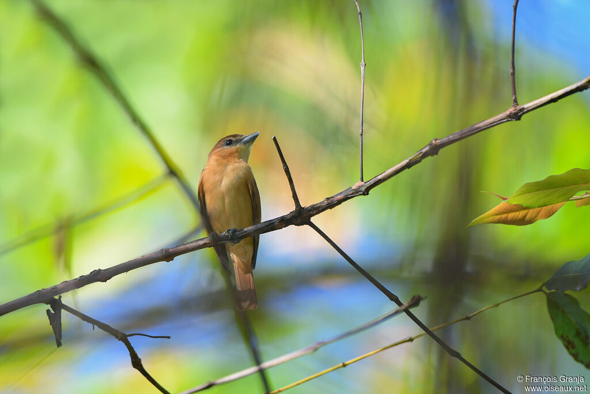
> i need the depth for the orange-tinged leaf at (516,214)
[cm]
45.5
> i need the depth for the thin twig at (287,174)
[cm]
44.1
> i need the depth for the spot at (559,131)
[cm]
65.1
